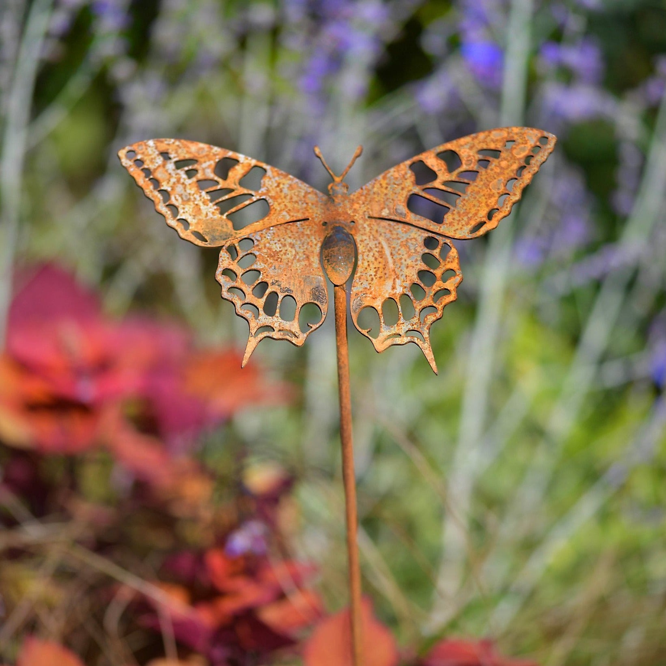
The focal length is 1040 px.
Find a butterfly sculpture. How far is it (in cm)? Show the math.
Pixel: (338, 227)
Edge pixels: (168, 224), (508, 214)
Apparent size = sqrt((508 - 168)**2 + (224 - 214)**2) = 340 px
Actual size ~ 12.0 cm
Depth = focal length * actual size / apparent size = 1040 * 12.0 / 340 = 36.7 cm
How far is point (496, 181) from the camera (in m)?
0.37
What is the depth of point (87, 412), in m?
0.51
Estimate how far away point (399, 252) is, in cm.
36.5
